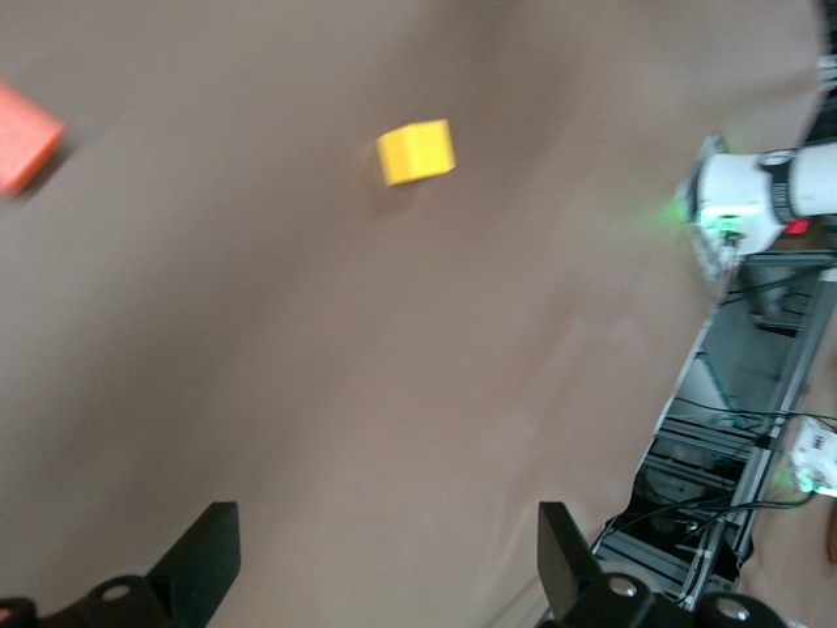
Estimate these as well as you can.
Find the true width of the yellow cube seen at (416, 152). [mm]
about 54 mm
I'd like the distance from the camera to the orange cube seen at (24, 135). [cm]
about 32.4 cm
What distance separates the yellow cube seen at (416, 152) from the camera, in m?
about 0.508 m
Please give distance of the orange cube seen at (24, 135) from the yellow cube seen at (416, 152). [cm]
about 31.5 cm
